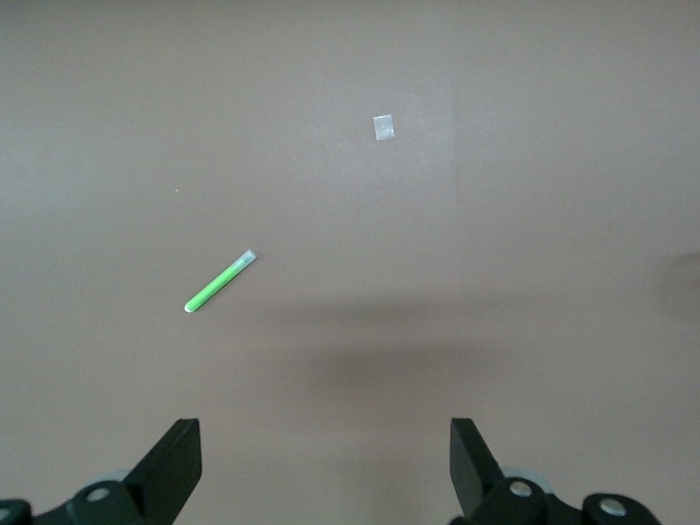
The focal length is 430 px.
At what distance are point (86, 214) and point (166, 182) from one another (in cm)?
13.6

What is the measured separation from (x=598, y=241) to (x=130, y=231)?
2.138 feet

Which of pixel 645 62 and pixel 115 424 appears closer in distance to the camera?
pixel 645 62

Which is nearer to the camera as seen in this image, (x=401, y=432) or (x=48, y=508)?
(x=401, y=432)

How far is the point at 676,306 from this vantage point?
1.828 ft

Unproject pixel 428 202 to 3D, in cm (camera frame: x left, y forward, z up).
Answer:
(-10.0, 56.9, 8.7)

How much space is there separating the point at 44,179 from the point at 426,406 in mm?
649

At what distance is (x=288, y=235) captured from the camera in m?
0.594

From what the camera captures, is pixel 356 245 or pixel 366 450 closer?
pixel 356 245

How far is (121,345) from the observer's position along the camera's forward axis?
645mm

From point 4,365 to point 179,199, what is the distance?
15.95 inches

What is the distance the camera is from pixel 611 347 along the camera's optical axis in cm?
57.3

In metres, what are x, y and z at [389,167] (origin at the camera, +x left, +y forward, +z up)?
(-0.049, 0.567, 0.133)

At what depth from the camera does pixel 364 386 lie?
61.6 cm

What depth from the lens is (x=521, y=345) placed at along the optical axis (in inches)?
23.04

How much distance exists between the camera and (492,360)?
1.943 ft

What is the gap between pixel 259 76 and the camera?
0.564m

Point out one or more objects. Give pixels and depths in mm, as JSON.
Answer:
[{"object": "light green pen", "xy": [219, 283], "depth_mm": 610}]
